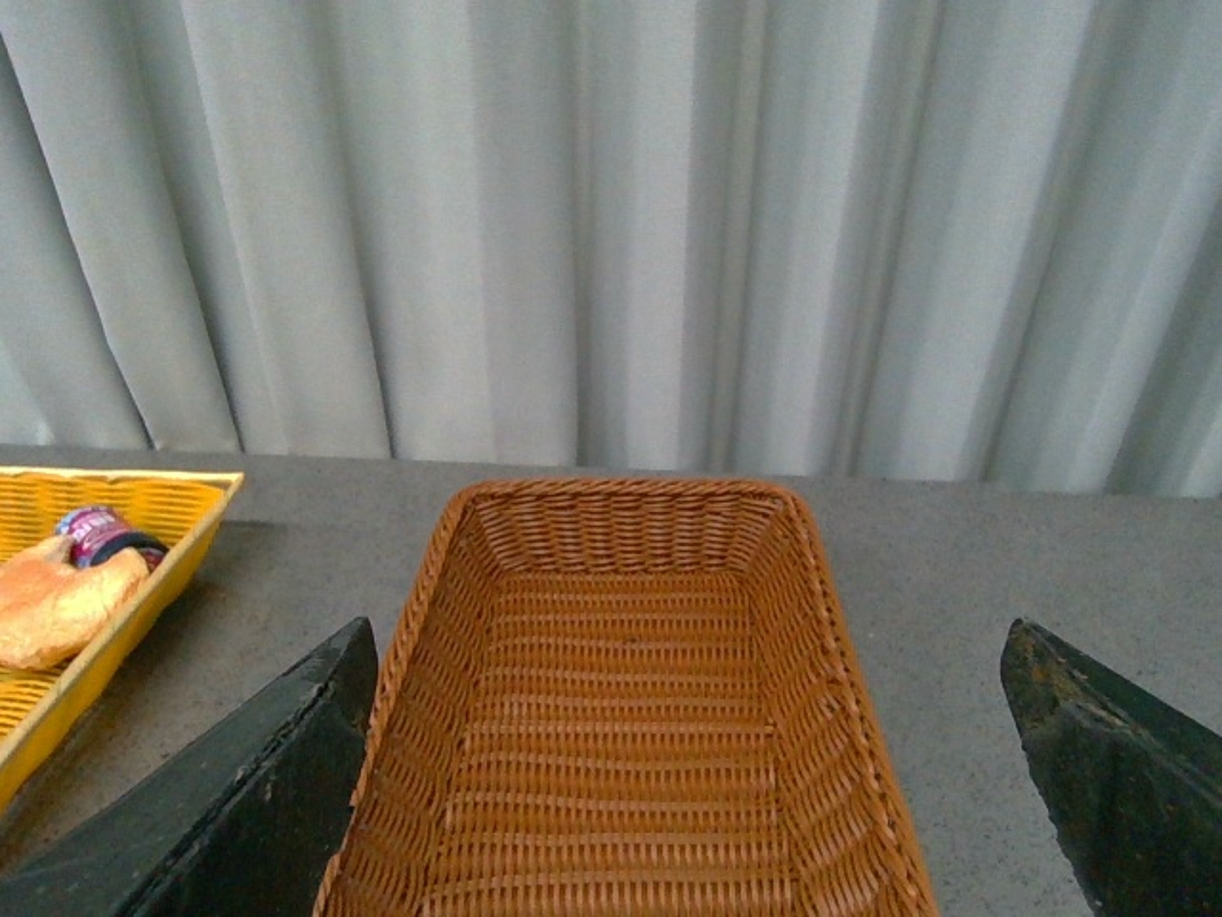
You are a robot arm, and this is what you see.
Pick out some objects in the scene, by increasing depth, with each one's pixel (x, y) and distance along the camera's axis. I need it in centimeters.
brown wicker basket: [596, 696], 44.1 cm
orange plush toy: [50, 608], 44.3 cm
purple cylindrical can: [98, 533], 50.4 cm
yellow basket: [184, 511], 55.3 cm
gray curtain: [967, 239], 58.4 cm

